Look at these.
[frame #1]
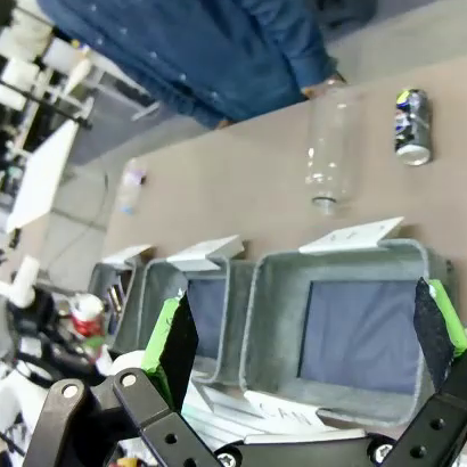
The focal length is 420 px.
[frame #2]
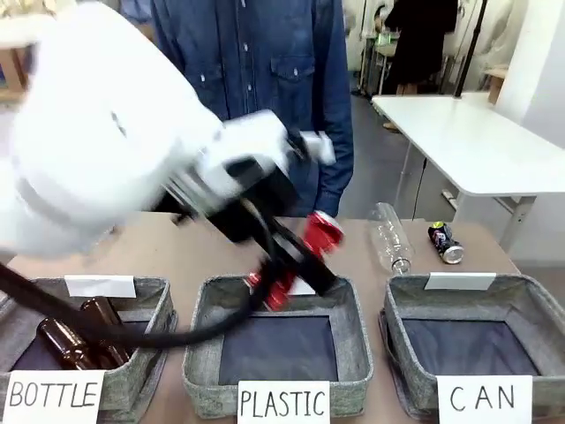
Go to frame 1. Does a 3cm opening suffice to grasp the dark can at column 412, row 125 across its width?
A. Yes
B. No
B. No
